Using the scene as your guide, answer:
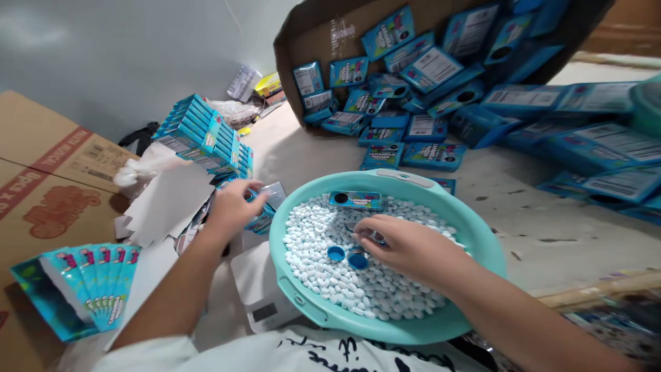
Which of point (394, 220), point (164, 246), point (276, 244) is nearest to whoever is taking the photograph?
point (394, 220)

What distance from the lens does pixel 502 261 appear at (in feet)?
0.85

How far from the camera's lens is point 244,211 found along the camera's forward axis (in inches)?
9.78

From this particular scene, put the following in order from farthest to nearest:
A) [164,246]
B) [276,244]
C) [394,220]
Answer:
[164,246]
[276,244]
[394,220]

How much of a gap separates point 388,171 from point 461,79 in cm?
35.5

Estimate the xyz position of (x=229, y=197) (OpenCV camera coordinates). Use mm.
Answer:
(-160, 25, 235)

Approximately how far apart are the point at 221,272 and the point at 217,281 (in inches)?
1.08

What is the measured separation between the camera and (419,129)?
0.49 metres

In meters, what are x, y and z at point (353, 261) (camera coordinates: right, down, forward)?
(0.031, 0.155, 0.280)

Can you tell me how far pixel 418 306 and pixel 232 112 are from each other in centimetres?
89.2

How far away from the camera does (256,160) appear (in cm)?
59.1

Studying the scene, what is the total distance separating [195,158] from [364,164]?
0.43 meters

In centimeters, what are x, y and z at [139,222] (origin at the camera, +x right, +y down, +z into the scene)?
(-55.2, 14.4, 36.0)

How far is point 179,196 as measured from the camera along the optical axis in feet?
1.31

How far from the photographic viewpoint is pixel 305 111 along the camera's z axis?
0.57m

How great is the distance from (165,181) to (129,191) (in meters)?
0.18

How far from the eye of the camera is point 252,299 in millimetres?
303

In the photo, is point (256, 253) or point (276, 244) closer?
point (276, 244)

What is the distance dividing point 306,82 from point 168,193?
0.62m

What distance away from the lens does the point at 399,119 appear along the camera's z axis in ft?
1.62

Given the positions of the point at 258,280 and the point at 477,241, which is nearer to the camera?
the point at 477,241

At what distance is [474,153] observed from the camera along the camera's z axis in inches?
18.49

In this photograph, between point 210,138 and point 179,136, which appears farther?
point 210,138
